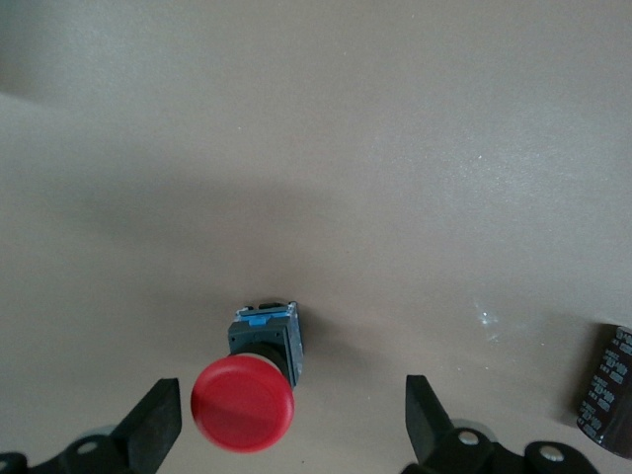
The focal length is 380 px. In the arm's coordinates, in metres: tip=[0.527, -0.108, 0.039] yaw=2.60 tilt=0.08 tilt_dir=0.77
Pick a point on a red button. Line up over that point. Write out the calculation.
Red button: pixel (242, 403)
Going straight down, the gripper lands at: (295, 386)
Offset right in the image ≈ -0.017 m
Offset up in the image ≈ 0.007 m, ignoring height (the point only appears below the landing spot because of the viewpoint)
Image right, in the arm's axes = (cos(yaw), sin(yaw)) = (cos(2.60), sin(2.60)) = (-0.857, 0.516)
Image up, in the arm's axes = (-sin(yaw), cos(yaw)) = (-0.516, -0.857)
Move = offset right × image right + offset up × image up = -0.017 × (-0.857, 0.516) + 0.007 × (-0.516, -0.857) = (0.011, -0.015) m
Target = tip + move = (0.527, -0.108) + (0.011, -0.015) = (0.538, -0.123) m
Distance to move = √(0.011² + (-0.015)²) = 0.019 m
Lined up before moving (within 0.02 m)? 0.019 < 0.02, so yes
